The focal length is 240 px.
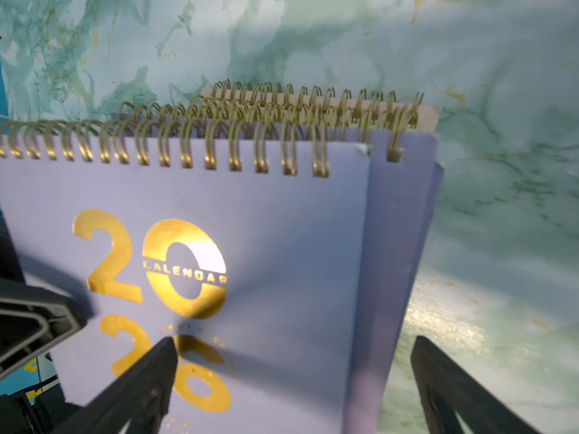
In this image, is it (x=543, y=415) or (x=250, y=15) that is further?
(x=250, y=15)

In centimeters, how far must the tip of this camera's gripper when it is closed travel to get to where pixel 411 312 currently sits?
7.9

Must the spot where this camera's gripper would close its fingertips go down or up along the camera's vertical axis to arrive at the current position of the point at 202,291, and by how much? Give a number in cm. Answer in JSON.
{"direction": "up", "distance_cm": 2.4}

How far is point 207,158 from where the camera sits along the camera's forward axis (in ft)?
0.237

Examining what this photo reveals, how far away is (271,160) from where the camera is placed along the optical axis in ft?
0.220

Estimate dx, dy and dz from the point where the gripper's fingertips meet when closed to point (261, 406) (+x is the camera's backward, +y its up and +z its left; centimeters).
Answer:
(-0.1, -2.1, 1.1)

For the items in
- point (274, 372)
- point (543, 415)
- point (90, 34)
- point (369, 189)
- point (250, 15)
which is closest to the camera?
point (369, 189)

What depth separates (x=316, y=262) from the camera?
0.072 metres

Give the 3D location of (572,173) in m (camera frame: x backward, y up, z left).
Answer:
(-0.099, 0.017, -0.115)

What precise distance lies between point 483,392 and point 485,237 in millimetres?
72

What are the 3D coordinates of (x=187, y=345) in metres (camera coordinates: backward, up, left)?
(-0.096, -0.047, 0.040)

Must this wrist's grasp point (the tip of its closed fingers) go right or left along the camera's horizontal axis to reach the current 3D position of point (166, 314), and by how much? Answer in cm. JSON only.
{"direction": "left", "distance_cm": 4.8}

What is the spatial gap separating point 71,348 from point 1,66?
20.37 inches

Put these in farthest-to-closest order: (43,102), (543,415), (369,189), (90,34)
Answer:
(43,102) > (90,34) > (543,415) > (369,189)

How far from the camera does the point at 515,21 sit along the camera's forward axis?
10.0 centimetres

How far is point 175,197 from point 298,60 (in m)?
0.114

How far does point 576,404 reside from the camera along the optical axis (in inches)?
4.31

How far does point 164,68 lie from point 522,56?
23.1 cm

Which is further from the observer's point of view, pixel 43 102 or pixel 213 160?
pixel 43 102

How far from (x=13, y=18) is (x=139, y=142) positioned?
0.478m

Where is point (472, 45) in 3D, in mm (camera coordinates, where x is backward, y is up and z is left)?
(-107, 71, -81)

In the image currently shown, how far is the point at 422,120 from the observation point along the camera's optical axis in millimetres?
115

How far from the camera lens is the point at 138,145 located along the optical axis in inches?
3.02

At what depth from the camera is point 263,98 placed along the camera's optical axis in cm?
15.5

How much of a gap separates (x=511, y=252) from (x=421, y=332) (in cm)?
5.7

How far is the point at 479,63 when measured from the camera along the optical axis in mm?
107

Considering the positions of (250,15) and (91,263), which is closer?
(91,263)
